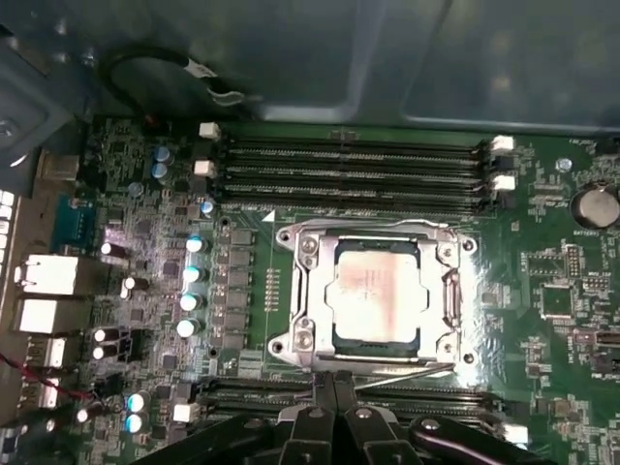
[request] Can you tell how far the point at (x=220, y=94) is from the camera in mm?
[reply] 191 mm
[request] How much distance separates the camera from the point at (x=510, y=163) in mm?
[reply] 188 mm
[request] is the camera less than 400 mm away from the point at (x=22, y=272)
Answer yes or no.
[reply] Yes
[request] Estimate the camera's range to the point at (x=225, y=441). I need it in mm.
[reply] 95 mm
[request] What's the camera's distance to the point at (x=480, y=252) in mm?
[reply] 199 mm
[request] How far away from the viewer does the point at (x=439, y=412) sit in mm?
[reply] 183 mm
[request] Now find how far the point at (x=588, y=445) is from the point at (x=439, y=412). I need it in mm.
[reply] 73 mm
